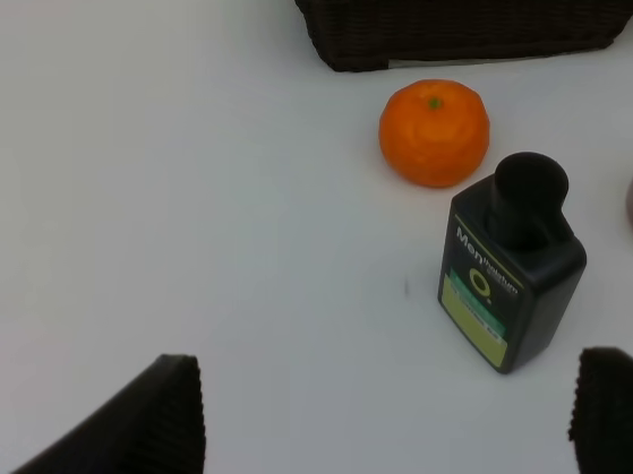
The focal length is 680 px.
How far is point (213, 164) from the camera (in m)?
0.477
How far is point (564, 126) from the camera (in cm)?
50.3
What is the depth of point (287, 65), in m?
0.539
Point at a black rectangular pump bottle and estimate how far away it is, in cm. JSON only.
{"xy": [514, 258], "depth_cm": 31.5}
